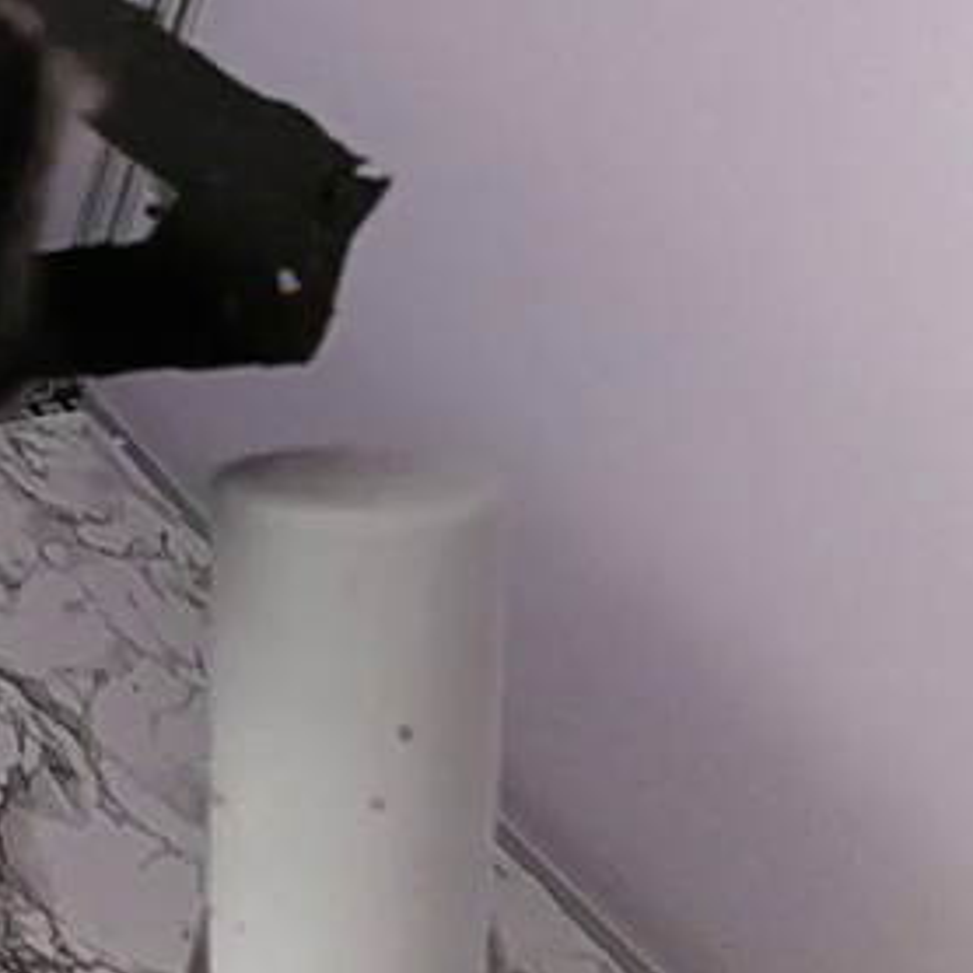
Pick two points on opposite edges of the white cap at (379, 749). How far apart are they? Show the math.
Physical size ≈ 1.5 cm
Edge pixels: (213, 747), (500, 751)
Size in pixels = √((500 - 213)² + (751 - 747)²) = 287 px
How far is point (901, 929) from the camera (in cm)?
56.0
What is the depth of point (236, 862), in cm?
6.1
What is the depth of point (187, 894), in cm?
59.8
